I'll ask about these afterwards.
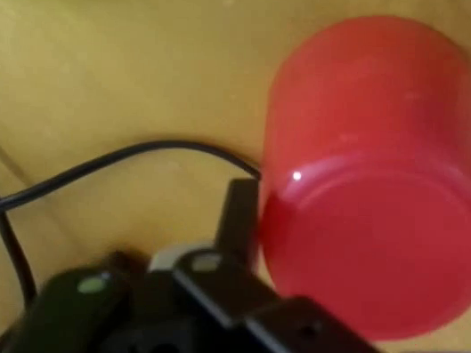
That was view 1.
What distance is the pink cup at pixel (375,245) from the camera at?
147 mm
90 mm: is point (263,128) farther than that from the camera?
yes
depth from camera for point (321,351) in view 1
89 mm
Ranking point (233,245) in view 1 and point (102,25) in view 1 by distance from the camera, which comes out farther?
point (102,25) in view 1
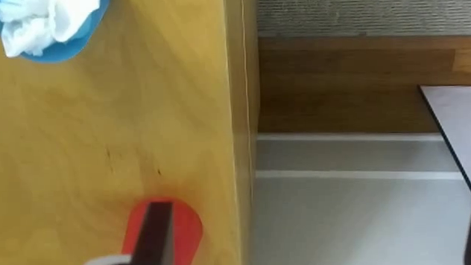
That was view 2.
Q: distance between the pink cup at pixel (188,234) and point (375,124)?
899 mm
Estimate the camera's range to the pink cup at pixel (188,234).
508 mm
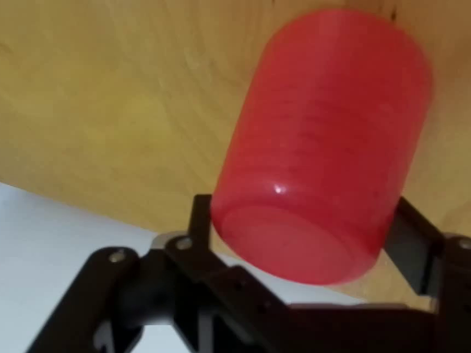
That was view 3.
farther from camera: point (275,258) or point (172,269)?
point (275,258)
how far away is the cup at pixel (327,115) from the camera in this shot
125 mm
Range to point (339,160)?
121 mm
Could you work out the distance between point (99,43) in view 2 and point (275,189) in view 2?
711 mm
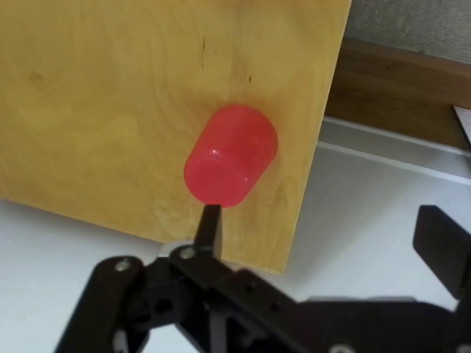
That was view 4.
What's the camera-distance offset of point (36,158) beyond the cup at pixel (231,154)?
175 mm
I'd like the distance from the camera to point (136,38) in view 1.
219 mm
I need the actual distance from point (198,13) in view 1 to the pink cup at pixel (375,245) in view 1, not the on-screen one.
104 mm
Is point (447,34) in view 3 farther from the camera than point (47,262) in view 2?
no
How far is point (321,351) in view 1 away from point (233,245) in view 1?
43 mm
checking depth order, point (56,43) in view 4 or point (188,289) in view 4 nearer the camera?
point (188,289) in view 4
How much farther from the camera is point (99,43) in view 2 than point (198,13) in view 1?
257 mm
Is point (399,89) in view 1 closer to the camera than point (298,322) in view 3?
no
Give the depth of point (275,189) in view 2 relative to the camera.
1124 mm
